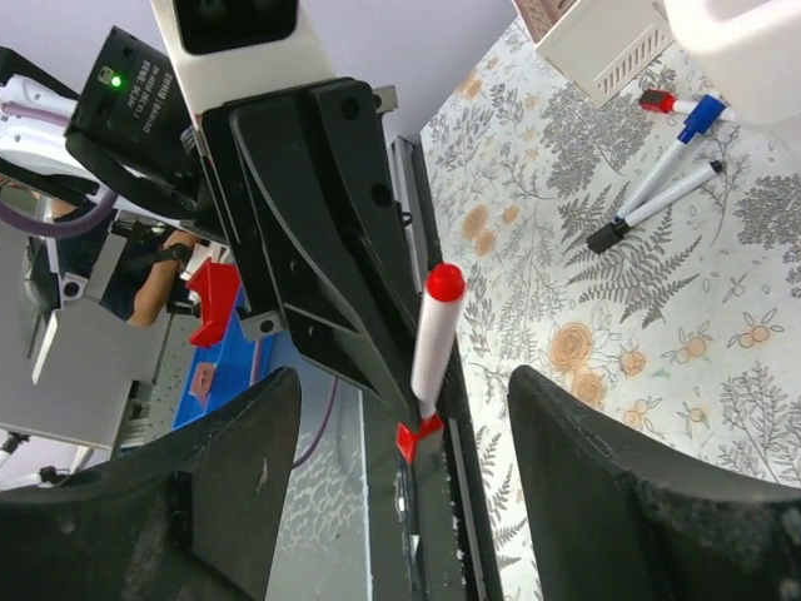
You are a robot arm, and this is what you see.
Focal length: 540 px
tool tip to the red-capped white marker at (443,291) (cm): 3.2
